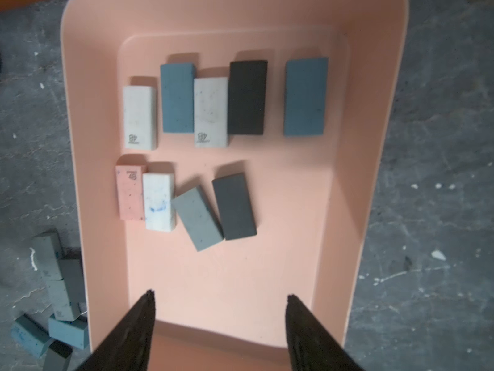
Between the pink rectangular rubber eraser at pixel (129, 174) and the dark eraser at pixel (246, 71), which would max() with key set to pixel x return, the dark eraser at pixel (246, 71) or the pink rectangular rubber eraser at pixel (129, 174)? Format: JSON
Answer:
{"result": "the dark eraser"}
Tallying items from right to left across the image, does the pink rectangular rubber eraser at pixel (129, 174) get tallied before the dark eraser at pixel (246, 71)? Format: JSON
Answer:
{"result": "no"}
A horizontal line sweeps down the photo from the top edge. Which of the dark eraser at pixel (246, 71) or the pink rectangular rubber eraser at pixel (129, 174) does it touch first? Format: JSON
Answer:
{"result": "the dark eraser"}
